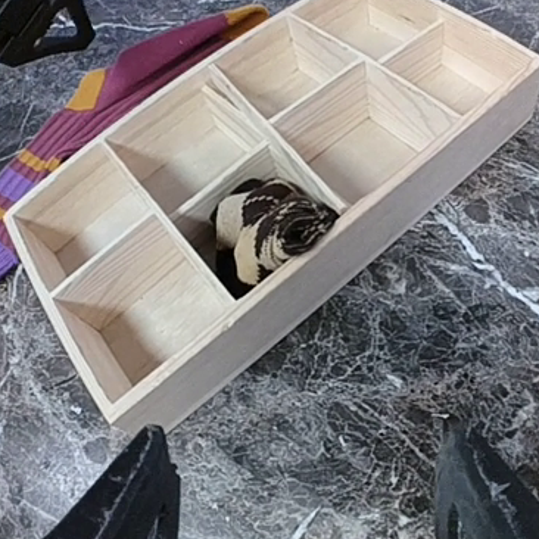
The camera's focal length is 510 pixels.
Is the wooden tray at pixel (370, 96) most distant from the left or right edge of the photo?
left

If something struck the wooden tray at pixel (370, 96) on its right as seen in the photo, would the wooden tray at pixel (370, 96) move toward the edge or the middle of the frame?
the middle

